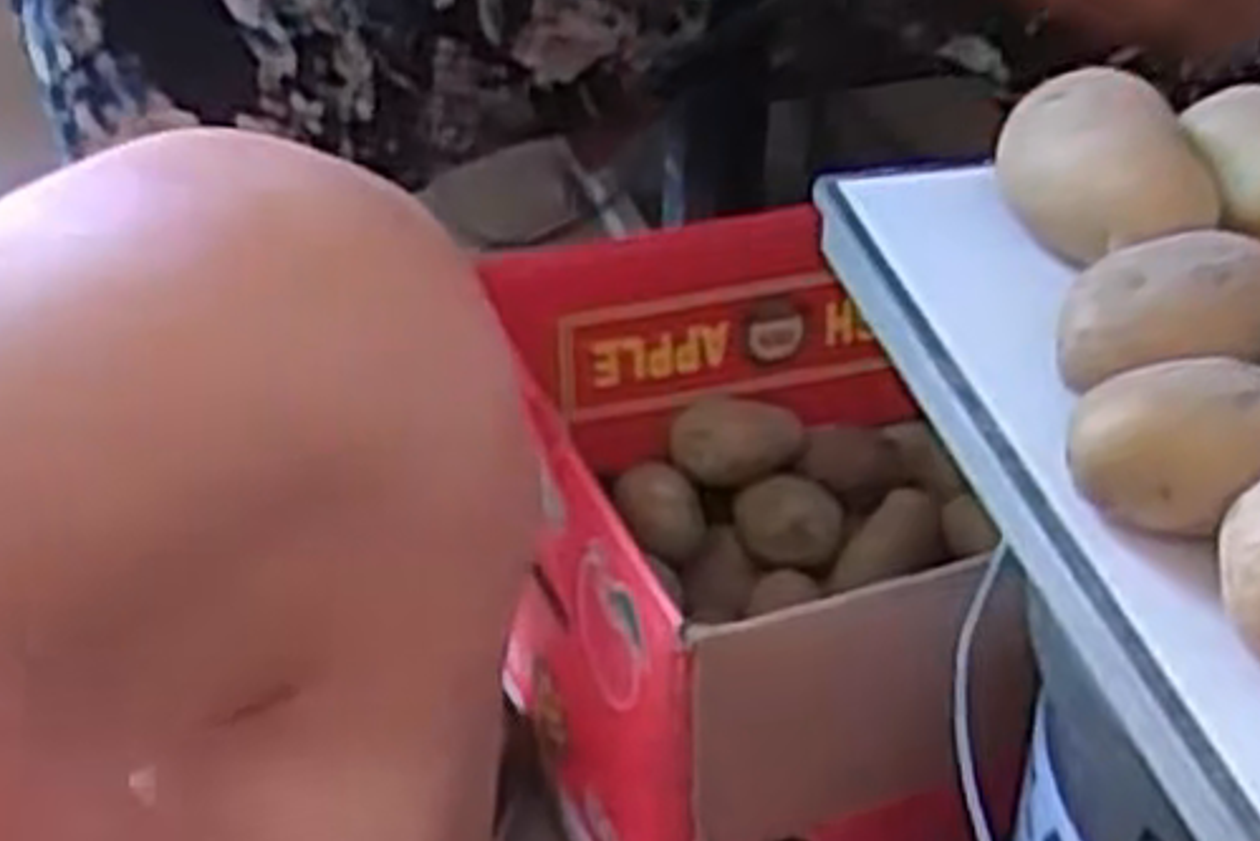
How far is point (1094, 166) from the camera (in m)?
0.59
